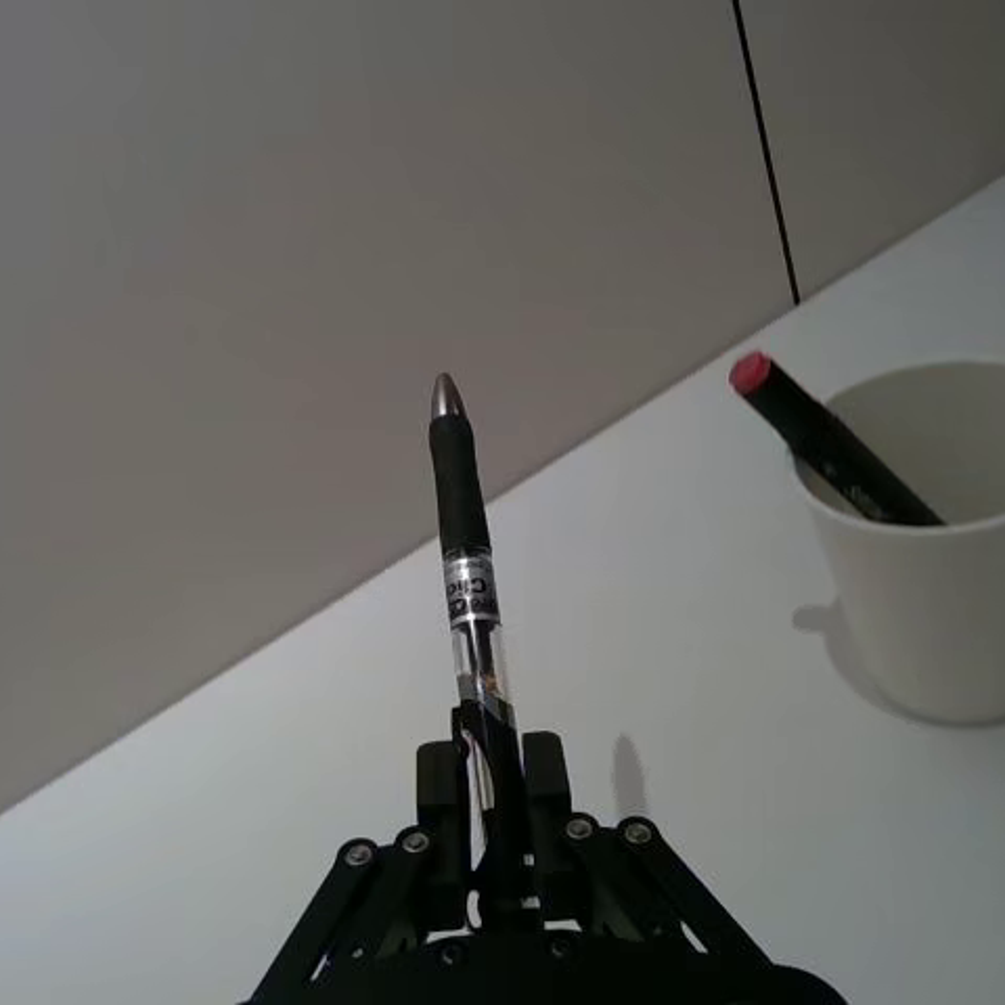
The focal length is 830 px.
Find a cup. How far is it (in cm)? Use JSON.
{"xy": [957, 608], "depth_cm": 24.6}
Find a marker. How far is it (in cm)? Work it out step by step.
Pixel: (813, 430)
Edges: (813, 469), (850, 432)
Size in the image = sqrt((850 - 813)**2 + (469 - 432)**2) = 52 px
True size ~ 1.6 cm
Depth = focal length * true size / size in the image = 830 * 1.6 / 52 = 25.5 cm
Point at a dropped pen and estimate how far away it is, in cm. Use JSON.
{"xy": [463, 532], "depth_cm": 19.1}
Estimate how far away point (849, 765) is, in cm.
29.9
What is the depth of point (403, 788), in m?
0.36
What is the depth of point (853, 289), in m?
0.54
